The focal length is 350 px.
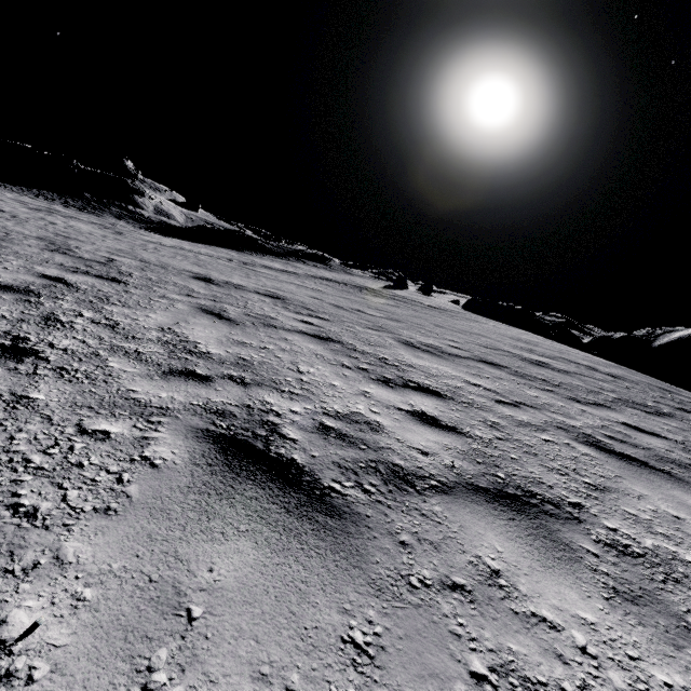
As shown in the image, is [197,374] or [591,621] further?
[197,374]

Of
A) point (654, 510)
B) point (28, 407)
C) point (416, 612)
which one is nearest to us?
point (416, 612)

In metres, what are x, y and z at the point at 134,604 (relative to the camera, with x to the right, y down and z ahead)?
(-0.70, 0.86, 1.15)

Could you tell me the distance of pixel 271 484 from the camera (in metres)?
1.92

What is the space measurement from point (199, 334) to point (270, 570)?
11.4 ft

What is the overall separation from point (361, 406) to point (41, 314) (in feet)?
11.3

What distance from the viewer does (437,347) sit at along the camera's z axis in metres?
8.30

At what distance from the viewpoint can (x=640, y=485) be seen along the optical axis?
3.24 metres

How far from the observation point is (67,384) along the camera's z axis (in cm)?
239

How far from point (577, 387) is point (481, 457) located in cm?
604

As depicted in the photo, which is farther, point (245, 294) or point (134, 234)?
point (134, 234)

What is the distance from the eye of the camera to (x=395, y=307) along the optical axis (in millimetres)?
16234

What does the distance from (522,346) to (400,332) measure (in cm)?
643

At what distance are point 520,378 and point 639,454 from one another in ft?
9.50

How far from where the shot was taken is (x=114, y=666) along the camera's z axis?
983mm

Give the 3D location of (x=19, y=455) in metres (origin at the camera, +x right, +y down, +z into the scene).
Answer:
(-1.56, 0.53, 1.66)

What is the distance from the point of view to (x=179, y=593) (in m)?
1.22

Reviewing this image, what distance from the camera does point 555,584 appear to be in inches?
68.0

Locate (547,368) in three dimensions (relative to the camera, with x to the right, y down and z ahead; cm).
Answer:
(535, 61, 912)

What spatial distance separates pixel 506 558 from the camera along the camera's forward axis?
182 cm

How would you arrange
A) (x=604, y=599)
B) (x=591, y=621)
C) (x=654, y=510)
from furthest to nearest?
(x=654, y=510) → (x=604, y=599) → (x=591, y=621)

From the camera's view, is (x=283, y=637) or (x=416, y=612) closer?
(x=283, y=637)

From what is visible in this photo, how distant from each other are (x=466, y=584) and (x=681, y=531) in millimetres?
2206
